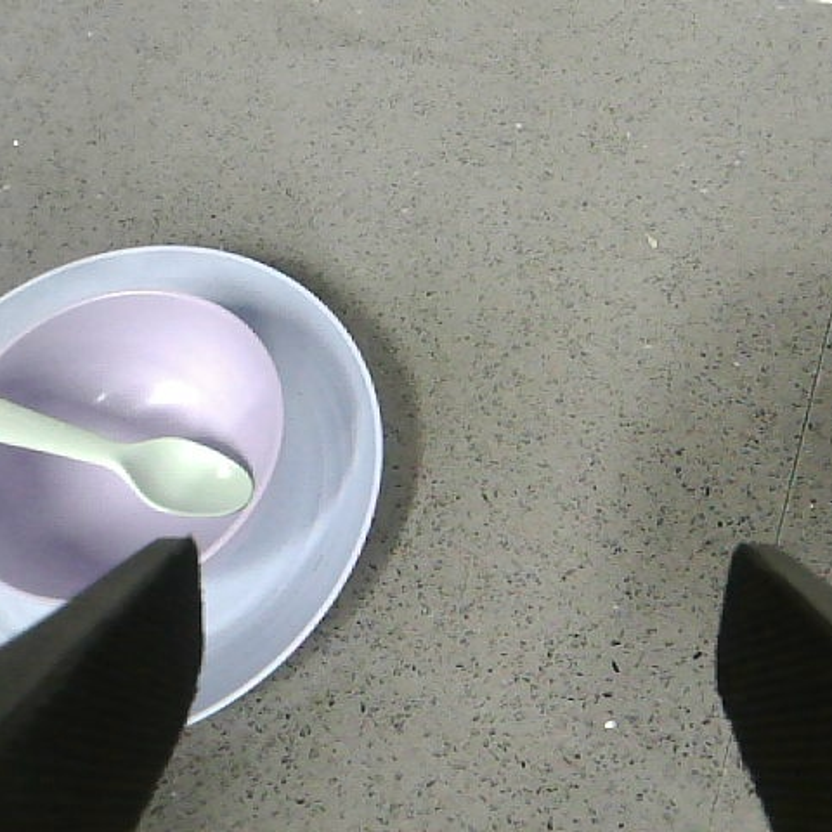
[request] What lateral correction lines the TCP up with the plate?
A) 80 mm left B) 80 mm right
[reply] A
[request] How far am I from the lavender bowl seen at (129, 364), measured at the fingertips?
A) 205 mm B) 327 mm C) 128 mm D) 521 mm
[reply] B
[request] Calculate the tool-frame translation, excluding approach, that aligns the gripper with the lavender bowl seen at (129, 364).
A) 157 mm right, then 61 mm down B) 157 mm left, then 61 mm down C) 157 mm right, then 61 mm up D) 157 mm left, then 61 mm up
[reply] B
